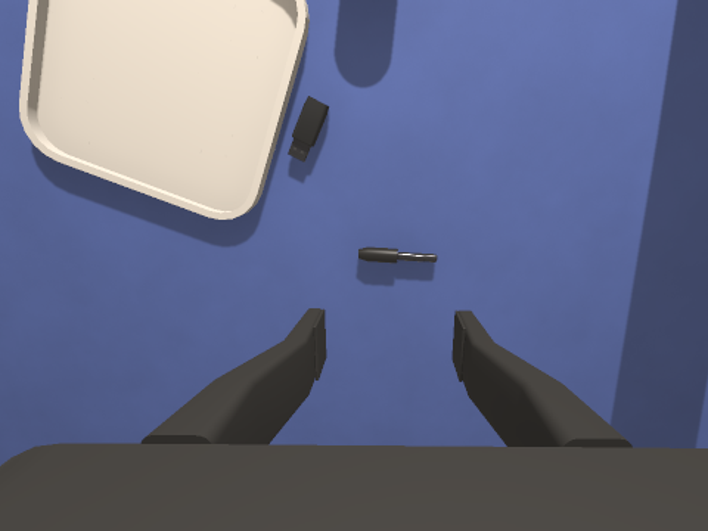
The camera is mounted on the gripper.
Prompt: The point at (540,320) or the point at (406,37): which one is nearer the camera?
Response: The point at (406,37)

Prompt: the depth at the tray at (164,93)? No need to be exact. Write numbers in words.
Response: Twenty-six centimetres

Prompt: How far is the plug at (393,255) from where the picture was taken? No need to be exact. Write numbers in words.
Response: Twenty-seven centimetres

